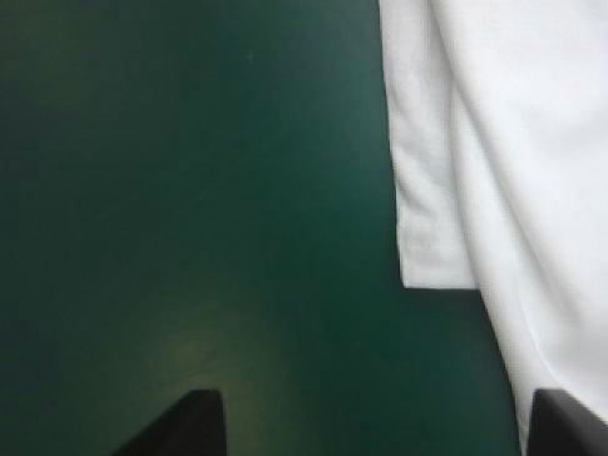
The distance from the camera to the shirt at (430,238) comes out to 0.241 m.
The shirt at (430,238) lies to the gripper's right.
